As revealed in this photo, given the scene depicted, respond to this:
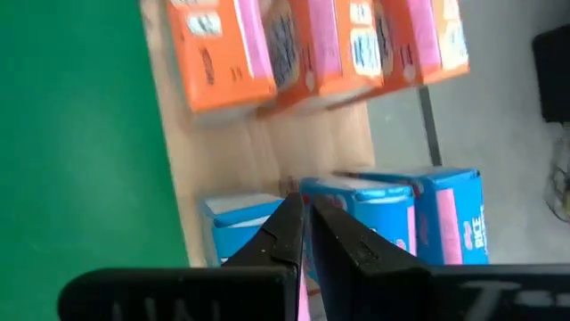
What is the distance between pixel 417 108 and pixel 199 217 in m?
1.56

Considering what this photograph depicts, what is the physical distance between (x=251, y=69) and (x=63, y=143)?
1.025ft

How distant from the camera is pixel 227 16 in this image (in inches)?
4.99

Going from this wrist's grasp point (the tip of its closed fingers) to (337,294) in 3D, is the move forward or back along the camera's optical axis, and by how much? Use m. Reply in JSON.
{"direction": "back", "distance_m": 0.039}

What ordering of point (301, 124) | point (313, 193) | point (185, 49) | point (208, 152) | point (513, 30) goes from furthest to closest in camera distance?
point (513, 30) → point (301, 124) → point (208, 152) → point (313, 193) → point (185, 49)

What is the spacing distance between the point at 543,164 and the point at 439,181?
2411mm

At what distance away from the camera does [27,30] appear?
0.32m

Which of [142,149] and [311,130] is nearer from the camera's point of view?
[311,130]

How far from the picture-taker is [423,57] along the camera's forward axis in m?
0.17

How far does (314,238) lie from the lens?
0.09 meters

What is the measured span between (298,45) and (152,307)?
0.16 m

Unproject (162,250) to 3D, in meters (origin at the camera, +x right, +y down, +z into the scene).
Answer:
(-0.155, 0.115, 0.368)

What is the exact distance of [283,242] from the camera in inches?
2.69

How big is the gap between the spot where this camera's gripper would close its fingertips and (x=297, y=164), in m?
0.17

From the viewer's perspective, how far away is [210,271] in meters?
0.04

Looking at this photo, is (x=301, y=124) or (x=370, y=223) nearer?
(x=370, y=223)

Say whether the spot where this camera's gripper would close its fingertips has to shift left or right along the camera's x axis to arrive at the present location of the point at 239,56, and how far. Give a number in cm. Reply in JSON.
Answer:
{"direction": "left", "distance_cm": 3.0}

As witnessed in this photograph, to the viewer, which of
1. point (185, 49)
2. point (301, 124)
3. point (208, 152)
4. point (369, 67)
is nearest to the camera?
point (185, 49)

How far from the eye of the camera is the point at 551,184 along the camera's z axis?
6.429 ft

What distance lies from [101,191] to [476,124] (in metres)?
1.94

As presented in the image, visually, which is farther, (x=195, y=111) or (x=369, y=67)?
(x=369, y=67)

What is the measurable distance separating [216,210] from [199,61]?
90mm

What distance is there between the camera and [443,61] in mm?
172

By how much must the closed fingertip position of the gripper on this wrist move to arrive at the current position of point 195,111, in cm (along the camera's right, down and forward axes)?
(-4.9, -4.0, 1.8)

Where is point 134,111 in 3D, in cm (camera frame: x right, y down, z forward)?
(-18.5, -6.0, 35.7)

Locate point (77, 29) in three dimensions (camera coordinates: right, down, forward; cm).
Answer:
(-24.2, -15.1, 33.6)

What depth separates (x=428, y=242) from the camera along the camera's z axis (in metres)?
0.18
